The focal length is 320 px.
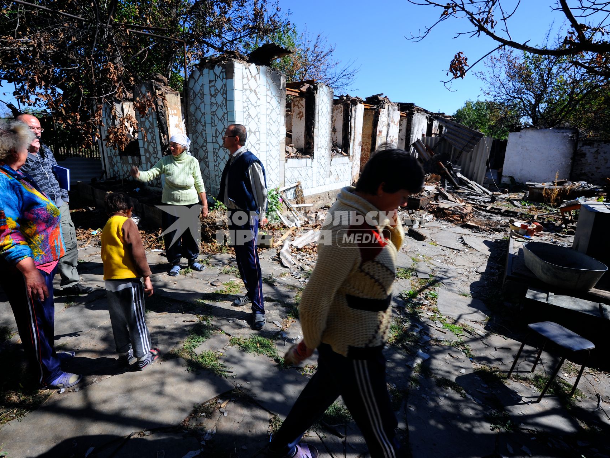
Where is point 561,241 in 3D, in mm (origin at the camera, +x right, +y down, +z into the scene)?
(6158, 291, 7901)

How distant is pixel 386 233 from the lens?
5.67 feet

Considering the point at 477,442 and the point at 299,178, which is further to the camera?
the point at 299,178

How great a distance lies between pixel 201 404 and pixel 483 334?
11.0 ft

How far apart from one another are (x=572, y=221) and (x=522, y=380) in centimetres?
821

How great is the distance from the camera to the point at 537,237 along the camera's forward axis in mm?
7888

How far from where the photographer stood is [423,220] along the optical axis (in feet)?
29.8

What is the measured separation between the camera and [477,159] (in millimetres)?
15722

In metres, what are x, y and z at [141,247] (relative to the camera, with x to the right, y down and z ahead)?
(-1.28, 0.14, 2.41)

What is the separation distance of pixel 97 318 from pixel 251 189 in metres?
2.21

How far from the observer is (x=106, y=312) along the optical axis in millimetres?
3485

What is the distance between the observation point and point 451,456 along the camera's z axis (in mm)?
2224

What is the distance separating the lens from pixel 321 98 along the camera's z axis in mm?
8499

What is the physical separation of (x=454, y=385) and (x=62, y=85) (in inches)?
290

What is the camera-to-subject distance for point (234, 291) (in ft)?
13.9

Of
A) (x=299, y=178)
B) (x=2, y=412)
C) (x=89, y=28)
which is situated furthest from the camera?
(x=299, y=178)

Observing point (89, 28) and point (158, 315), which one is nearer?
point (158, 315)

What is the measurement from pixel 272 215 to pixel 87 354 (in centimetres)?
450

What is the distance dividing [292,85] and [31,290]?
7601 millimetres

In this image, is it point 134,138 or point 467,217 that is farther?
point 467,217

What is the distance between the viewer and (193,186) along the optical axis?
14.6ft

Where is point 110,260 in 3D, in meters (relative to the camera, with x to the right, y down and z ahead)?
(-1.50, 0.24, 2.35)

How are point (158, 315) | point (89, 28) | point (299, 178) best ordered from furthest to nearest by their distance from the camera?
1. point (299, 178)
2. point (89, 28)
3. point (158, 315)
